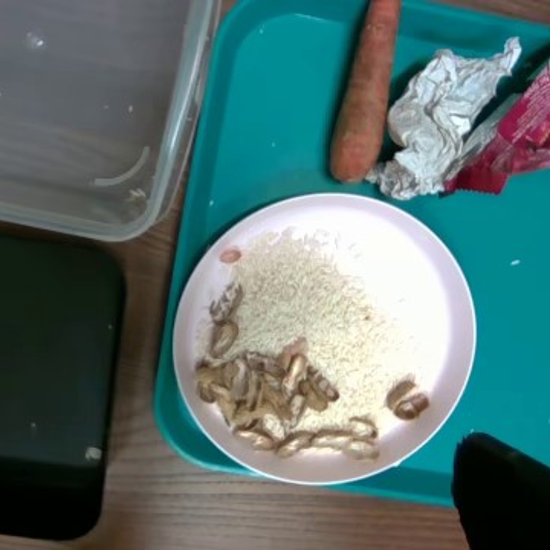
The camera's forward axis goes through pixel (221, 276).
**Assuming camera axes x right, y down, z forward, what's the position vector of the carrot with respect to the gripper fingertips, in cm?**
[7.8, -11.4, 17.9]

